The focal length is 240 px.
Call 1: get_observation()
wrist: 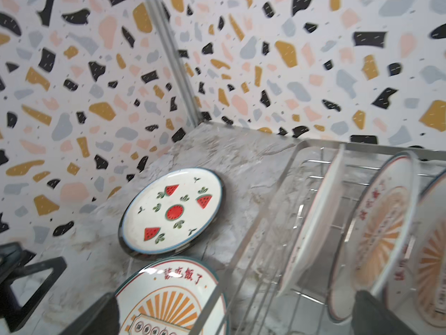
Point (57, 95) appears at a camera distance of 22.5 inches.
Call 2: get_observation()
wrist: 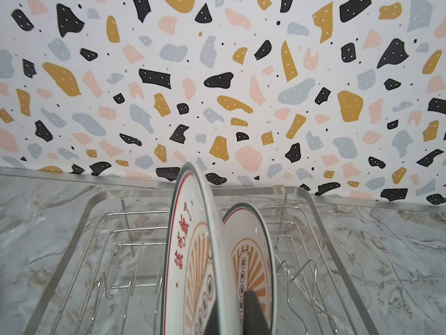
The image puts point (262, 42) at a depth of 14.6 inches.
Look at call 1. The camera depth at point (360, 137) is 19.8 inches.
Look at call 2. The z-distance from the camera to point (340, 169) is 19.4 inches.
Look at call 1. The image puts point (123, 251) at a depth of 18.6 inches.
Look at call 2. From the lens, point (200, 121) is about 18.0 inches away.
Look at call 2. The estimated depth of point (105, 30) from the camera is 15.0 inches.
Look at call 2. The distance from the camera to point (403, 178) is 19.3 inches.
